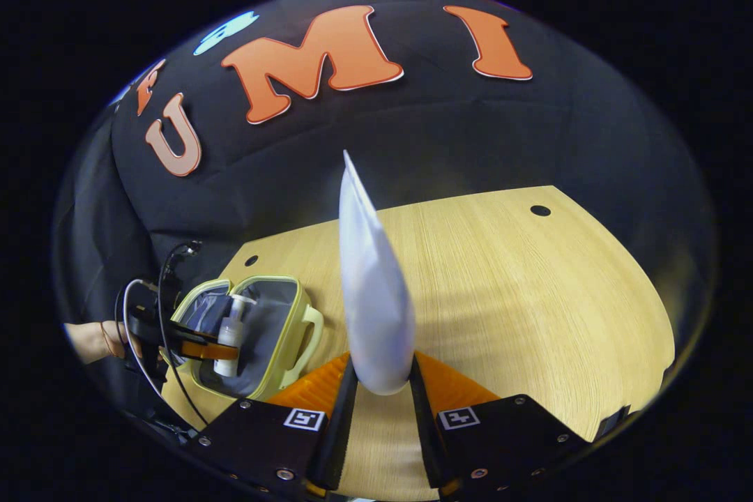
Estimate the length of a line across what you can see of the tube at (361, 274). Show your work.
Actual span ≈ 3.0 cm
Edge pixels: (340, 277), (401, 269)
Span in the image = √((401 - 340)² + (277 - 269)²) = 62 px
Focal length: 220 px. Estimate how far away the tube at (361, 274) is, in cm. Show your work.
Depth = focal length · actual span / span in the image = 220 · 3.0 / 62 = 10.6 cm
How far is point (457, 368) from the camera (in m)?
0.260
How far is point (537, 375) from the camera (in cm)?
20.6
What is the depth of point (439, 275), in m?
0.408
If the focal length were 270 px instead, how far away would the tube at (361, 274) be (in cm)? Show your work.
Depth = focal length · actual span / span in the image = 270 · 3.0 / 62 = 13.1 cm
